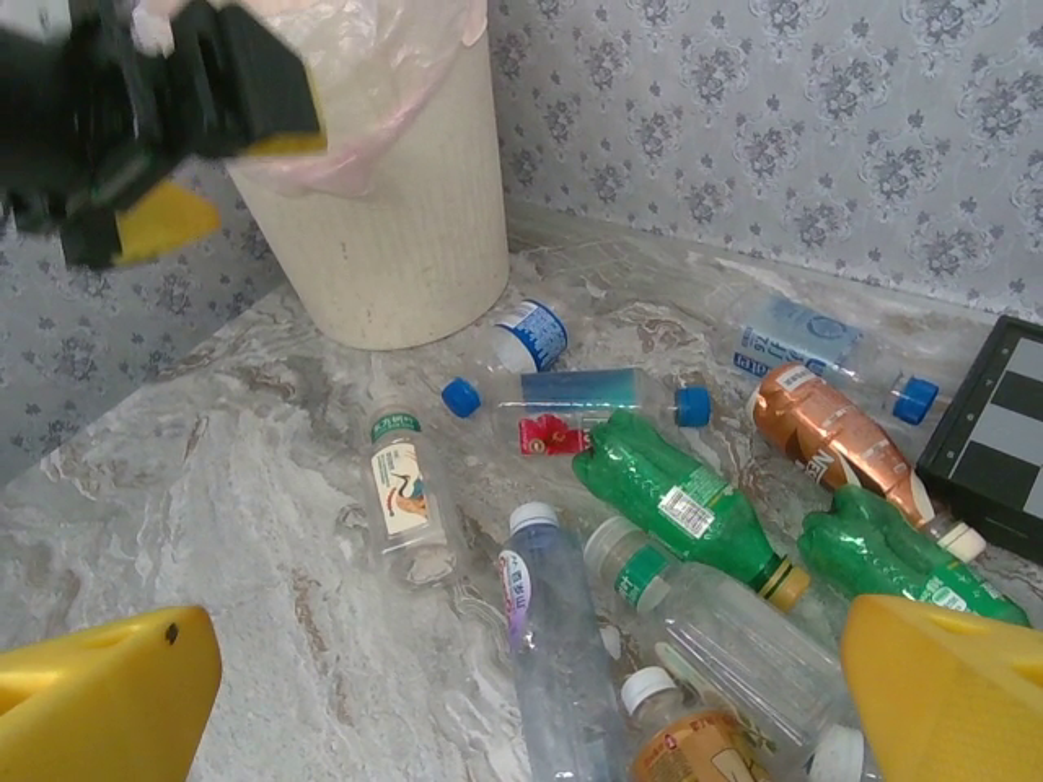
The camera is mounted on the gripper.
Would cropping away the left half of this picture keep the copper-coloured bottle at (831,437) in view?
Yes.
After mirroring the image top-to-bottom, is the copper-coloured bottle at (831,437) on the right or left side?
Right.
